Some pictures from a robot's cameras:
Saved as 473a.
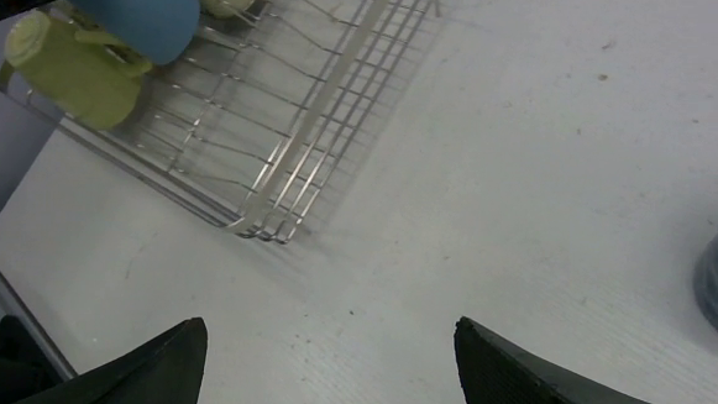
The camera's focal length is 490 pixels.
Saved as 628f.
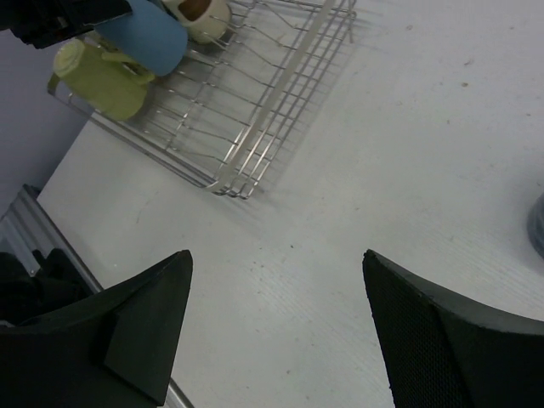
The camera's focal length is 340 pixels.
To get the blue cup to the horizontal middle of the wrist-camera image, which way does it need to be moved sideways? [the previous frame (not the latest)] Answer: Right
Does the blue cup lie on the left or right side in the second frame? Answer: Left
